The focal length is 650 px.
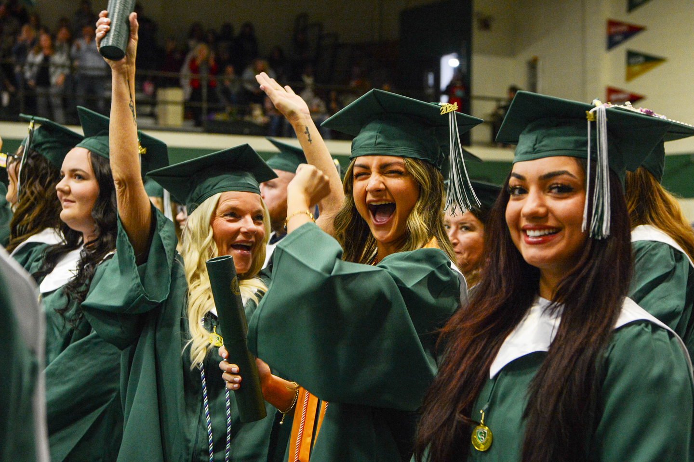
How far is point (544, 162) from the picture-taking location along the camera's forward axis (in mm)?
1589

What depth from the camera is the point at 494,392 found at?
1.57 metres

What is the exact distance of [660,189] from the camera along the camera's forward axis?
8.90ft

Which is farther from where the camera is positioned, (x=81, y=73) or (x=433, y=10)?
(x=433, y=10)

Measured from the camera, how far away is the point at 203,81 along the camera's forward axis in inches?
456

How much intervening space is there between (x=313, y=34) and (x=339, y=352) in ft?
46.0

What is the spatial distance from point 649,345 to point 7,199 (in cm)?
342

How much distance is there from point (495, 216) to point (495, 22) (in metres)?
12.6

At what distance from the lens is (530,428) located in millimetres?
1405

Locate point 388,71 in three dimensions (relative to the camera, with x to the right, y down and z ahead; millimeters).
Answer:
(912, -3496, 14258)

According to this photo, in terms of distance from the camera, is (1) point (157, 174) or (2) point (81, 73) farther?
(2) point (81, 73)

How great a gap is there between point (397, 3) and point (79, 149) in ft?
42.8

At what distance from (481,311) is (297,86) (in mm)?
11592

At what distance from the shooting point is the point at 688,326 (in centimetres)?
255

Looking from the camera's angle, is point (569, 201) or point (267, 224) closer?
point (569, 201)

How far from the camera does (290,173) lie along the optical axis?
455cm

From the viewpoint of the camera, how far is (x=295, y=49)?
14078mm

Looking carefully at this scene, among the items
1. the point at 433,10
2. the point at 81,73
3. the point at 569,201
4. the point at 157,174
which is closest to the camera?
the point at 569,201

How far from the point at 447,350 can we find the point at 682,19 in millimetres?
10908

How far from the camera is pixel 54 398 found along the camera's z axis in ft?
8.54

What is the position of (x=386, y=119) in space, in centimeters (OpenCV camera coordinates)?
(13, -37, 217)

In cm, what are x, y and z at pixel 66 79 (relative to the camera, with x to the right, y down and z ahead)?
(-460, -250, 1070)

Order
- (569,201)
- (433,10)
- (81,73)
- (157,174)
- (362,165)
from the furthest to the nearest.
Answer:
(433,10)
(81,73)
(157,174)
(362,165)
(569,201)
